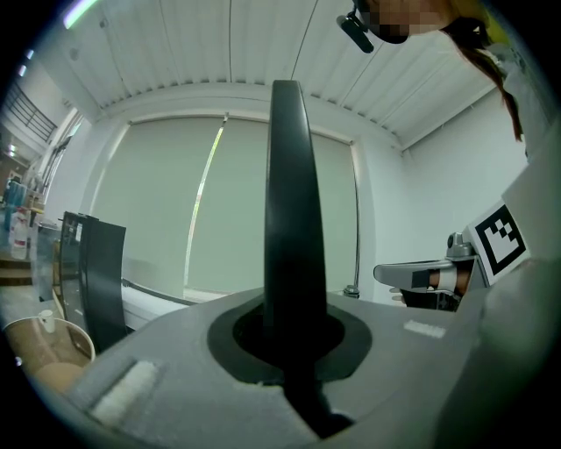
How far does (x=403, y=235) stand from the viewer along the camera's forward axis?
4.339 feet

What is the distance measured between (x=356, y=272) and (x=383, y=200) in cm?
90.5

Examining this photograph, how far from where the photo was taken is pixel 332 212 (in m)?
1.41

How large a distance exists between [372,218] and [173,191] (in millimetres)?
2084

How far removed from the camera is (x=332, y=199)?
56.67 inches

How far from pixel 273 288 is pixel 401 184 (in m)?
2.31

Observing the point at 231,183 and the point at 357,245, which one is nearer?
the point at 231,183

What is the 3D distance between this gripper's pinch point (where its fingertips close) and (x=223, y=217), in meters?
1.18

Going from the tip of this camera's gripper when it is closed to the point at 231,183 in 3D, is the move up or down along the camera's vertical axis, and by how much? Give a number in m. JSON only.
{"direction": "up", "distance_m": 0.426}

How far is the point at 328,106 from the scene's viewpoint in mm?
1322

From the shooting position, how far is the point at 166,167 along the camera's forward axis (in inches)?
43.31

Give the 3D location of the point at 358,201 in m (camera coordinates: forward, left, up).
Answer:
(1.511, -0.960, 0.256)

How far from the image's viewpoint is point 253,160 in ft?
4.32

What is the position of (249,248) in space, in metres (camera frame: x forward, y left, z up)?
(1.157, 0.293, -0.242)

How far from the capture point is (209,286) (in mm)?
1021

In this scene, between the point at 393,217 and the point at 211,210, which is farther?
the point at 393,217

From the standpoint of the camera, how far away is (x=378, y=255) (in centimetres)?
117.8

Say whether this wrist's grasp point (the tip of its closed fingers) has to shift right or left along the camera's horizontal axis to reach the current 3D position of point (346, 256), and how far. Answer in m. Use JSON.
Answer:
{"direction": "right", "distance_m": 0.713}

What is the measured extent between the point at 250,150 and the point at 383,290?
2.07m

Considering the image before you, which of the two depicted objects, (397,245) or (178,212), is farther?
(397,245)

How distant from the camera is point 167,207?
105.0 centimetres

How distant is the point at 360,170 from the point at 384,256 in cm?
108.6

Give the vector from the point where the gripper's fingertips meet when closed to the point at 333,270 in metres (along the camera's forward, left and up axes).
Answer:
(1.198, -0.538, -0.467)

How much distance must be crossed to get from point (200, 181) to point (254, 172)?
0.56 m

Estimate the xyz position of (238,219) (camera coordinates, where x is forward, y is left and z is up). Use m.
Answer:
(1.182, 0.397, 0.018)
